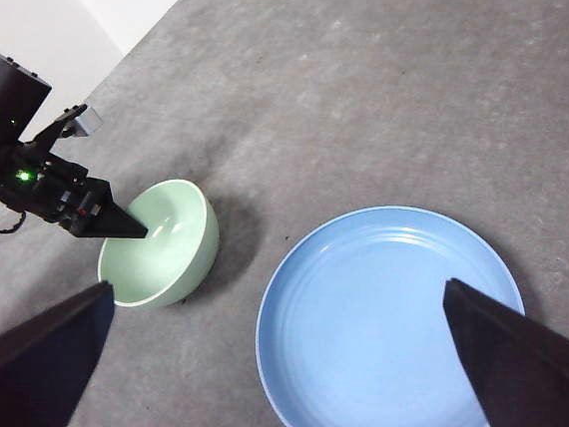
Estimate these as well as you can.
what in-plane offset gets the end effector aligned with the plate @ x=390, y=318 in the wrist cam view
Approximately 87 millimetres to the right and 153 millimetres down.
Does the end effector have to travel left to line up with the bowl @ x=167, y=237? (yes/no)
Yes
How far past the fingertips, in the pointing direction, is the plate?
The plate: 187 millimetres.
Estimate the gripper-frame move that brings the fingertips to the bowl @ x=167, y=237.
In the gripper frame, the offset from the fingertips to the bowl @ x=167, y=237 is 123 millimetres to the left, 162 millimetres down and 340 millimetres forward.
